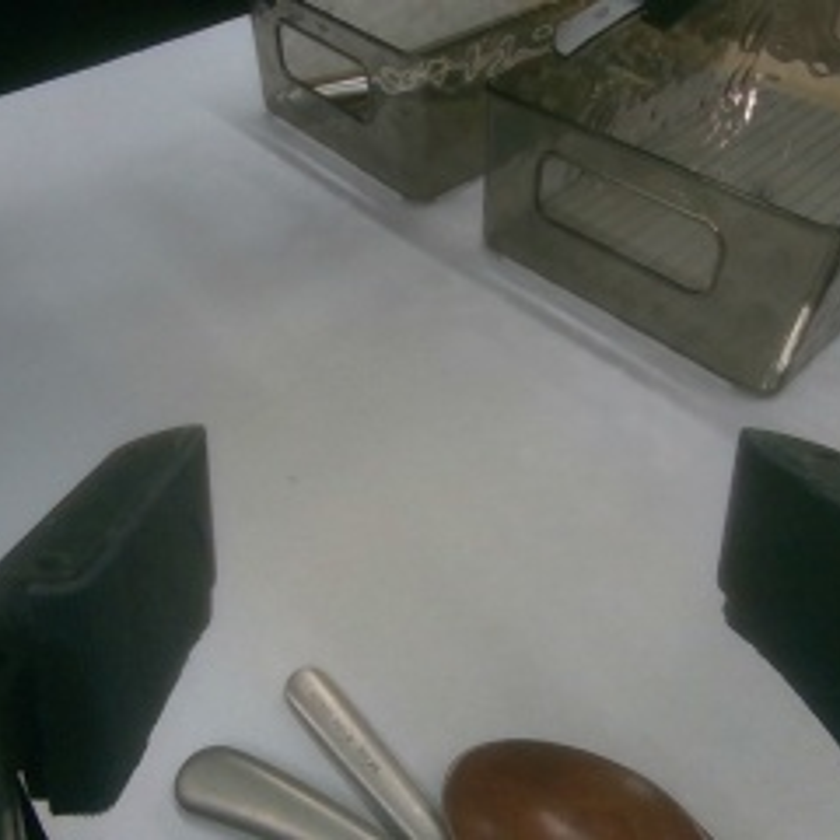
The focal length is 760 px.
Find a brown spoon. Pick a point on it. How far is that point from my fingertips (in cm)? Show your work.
Where the fingertips would meet: pixel (458, 479), depth ≈ 11.2 cm
Brown spoon: pixel (530, 789), depth ≈ 18.4 cm
Forward = object depth - fingertip depth = 18.4 - 11.2 = 7.2 cm
Right of the fingertips ≈ 2.4 cm
Down from the fingertips ≈ 8.1 cm
Straight-line distance = sqrt(forward^2 + right^2 + down^2) = sqrt(7.2^2 + 2.4^2 + 8.1^2) = 11.1 cm
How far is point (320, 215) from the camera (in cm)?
38.7
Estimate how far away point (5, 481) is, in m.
0.28
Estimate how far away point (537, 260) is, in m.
0.34
